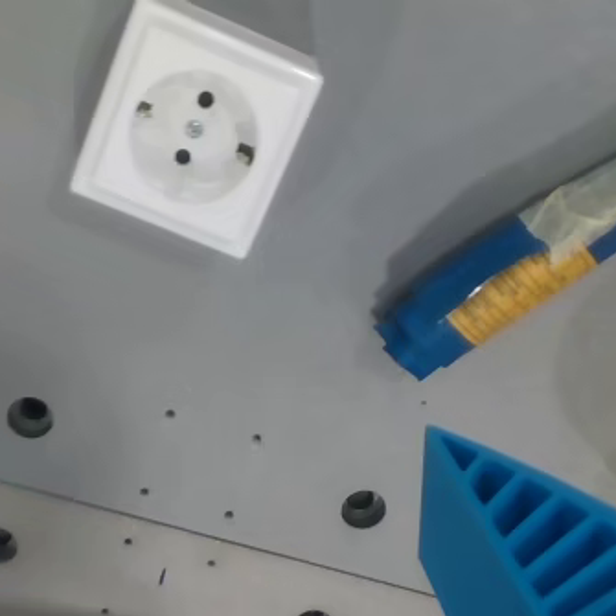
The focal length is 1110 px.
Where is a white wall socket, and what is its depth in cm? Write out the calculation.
Location: (205, 105)
Opposite edges: (105, 86), (287, 160)
Size in pixels = sqrt((287 - 105)^2 + (160 - 86)^2) = 196 px
True size: about 6.0 cm
Depth = focal length * true size / size in pixels = 1110 * 6.0 / 196 = 34.0 cm
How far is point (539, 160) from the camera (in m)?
0.397
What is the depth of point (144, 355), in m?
0.428
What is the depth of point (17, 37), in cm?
37.7
